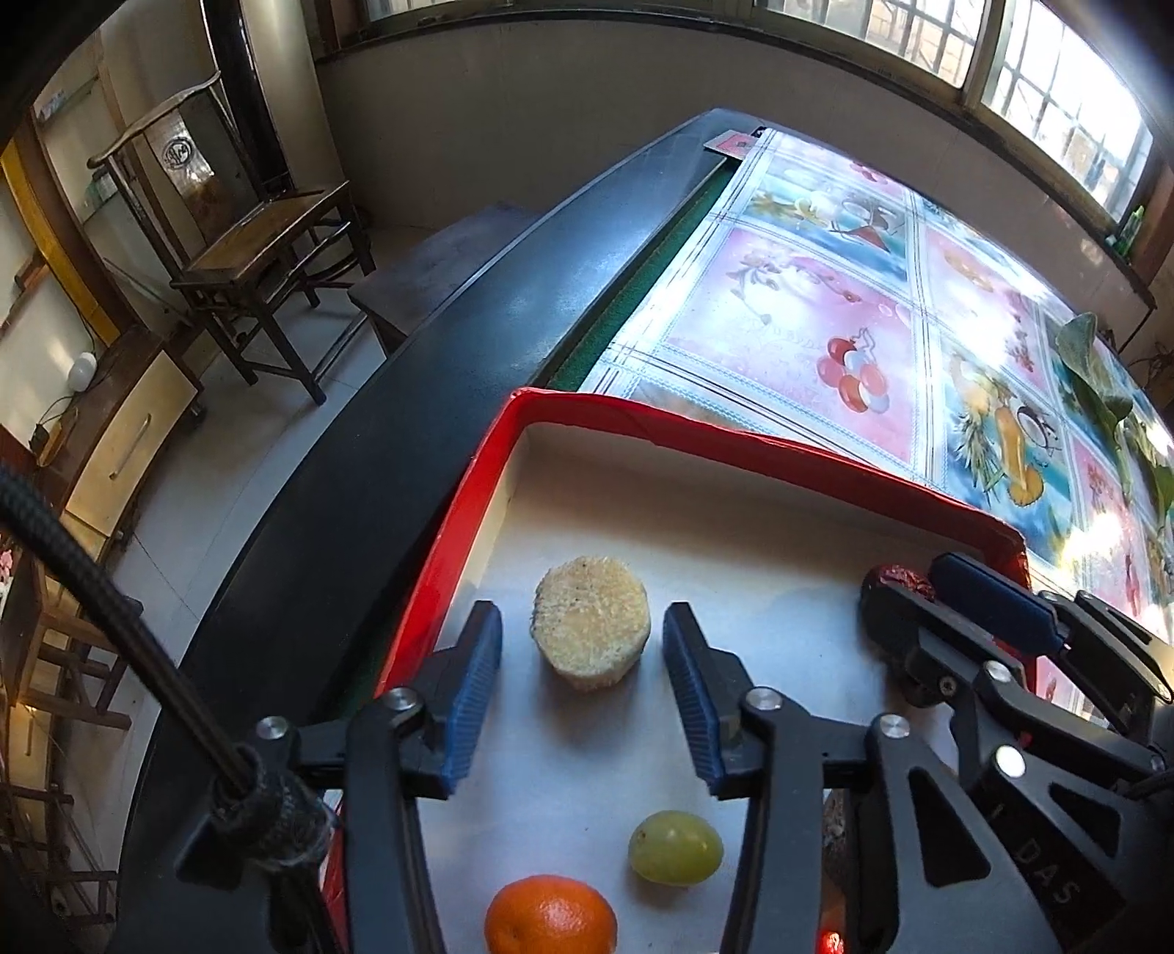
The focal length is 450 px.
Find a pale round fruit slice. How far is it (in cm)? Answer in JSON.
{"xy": [588, 627], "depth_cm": 10.3}
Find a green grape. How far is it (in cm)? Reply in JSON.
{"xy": [674, 846], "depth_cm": 8.2}
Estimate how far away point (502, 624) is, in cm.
11.9
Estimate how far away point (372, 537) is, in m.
0.136
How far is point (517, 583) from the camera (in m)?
0.129
